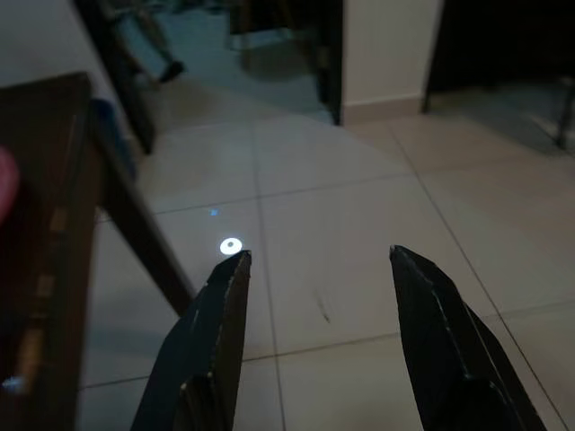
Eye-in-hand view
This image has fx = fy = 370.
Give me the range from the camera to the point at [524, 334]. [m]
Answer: Around 0.837 metres.
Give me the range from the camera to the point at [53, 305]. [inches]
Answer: Around 9.0 inches.
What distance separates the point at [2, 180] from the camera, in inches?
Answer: Around 10.1 inches.
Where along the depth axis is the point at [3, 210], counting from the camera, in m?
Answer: Around 0.250 metres.
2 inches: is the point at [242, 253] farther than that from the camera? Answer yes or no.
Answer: Yes.
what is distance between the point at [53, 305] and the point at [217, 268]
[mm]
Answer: Around 187 millimetres.
